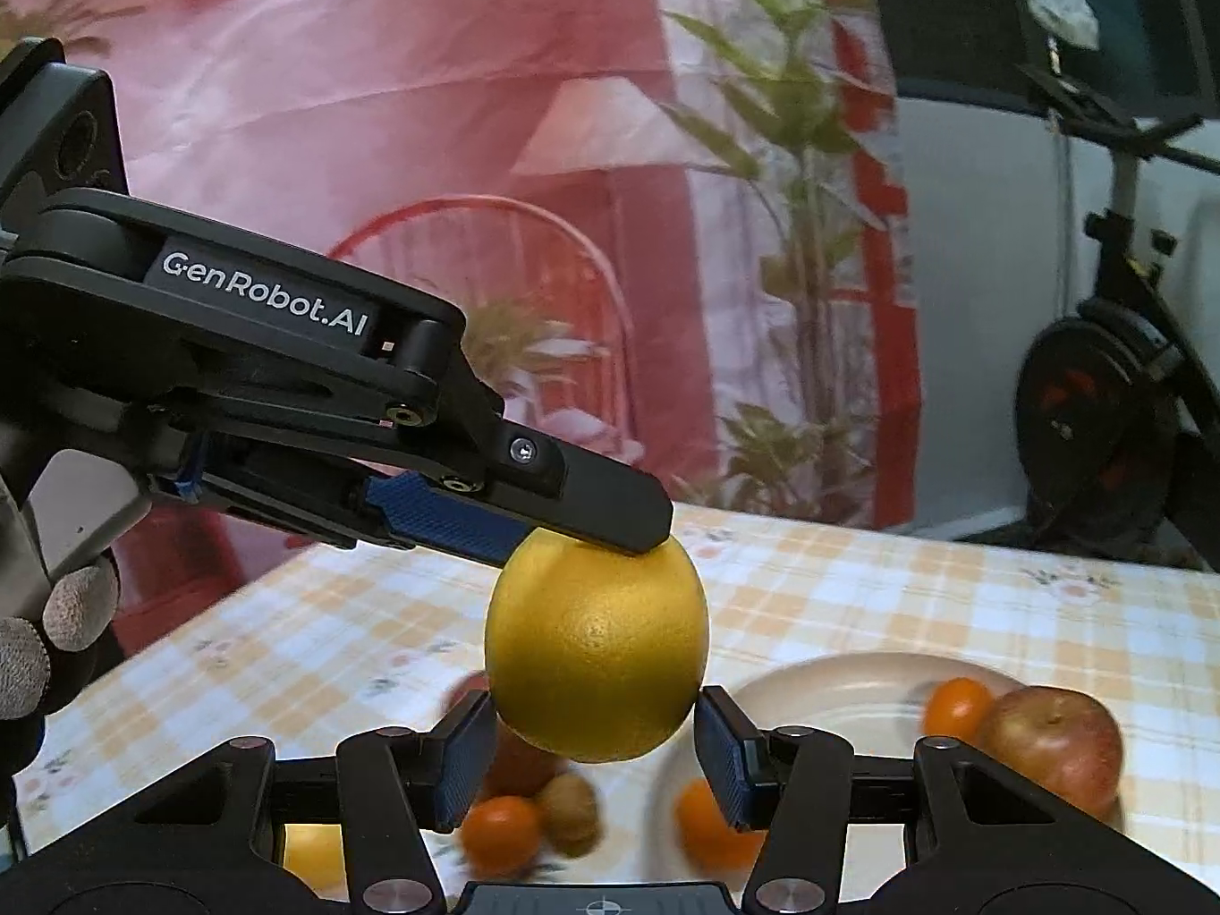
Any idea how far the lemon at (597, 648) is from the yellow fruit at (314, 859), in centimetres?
18.1 centimetres or so.
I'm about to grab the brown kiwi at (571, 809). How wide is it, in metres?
Somewhere near 0.025 metres.
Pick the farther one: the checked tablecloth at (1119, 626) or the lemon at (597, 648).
That would be the checked tablecloth.
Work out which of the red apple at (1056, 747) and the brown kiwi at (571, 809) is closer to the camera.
The red apple.
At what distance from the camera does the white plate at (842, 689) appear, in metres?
Its depth is about 0.299 metres.
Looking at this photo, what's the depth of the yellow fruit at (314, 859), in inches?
About 8.9 inches.
